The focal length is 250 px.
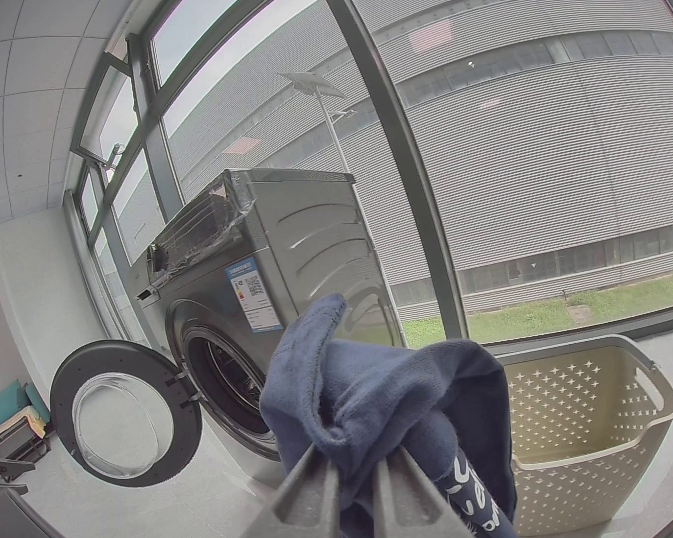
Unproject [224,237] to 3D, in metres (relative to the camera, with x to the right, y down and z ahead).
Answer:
(-0.155, -0.045, 0.339)

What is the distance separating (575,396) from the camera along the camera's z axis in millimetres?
384

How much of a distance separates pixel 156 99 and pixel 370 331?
7.132 ft

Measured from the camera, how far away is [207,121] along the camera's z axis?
136.6cm

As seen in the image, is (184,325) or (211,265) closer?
(211,265)

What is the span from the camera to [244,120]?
4.057 feet

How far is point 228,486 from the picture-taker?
711 mm

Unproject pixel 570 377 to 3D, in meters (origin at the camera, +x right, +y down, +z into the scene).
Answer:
(0.507, 0.225, 0.388)

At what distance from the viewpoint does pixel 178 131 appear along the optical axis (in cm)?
150.7

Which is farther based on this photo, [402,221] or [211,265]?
[402,221]

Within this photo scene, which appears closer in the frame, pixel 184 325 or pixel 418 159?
pixel 184 325

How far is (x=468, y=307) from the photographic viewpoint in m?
0.946

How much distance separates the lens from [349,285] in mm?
513

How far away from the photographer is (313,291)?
1.355 feet

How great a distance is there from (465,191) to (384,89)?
44.6 cm

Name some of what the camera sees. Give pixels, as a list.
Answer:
- basket [595, 427]
- cloth [389, 399]

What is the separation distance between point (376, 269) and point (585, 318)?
0.920 m

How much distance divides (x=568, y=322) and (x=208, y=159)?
2.033 meters
